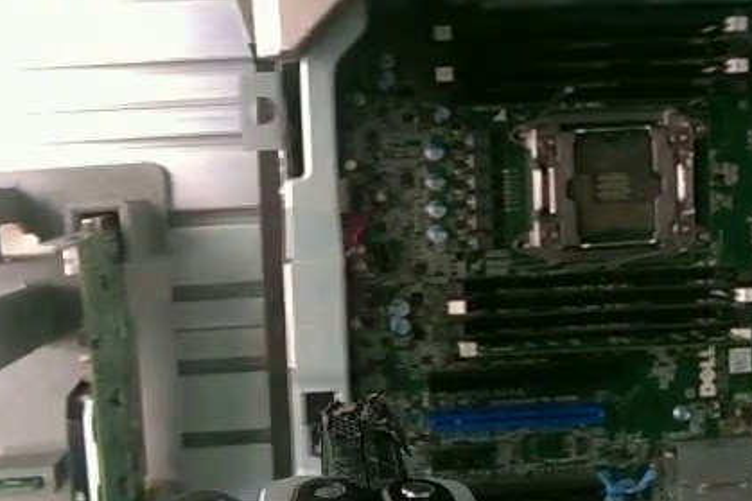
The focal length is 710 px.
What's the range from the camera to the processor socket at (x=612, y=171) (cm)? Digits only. 36.8
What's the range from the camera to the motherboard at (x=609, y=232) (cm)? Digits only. 36.7
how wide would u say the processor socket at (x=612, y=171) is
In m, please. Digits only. 0.087
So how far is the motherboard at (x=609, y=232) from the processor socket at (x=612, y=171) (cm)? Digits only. 3.2
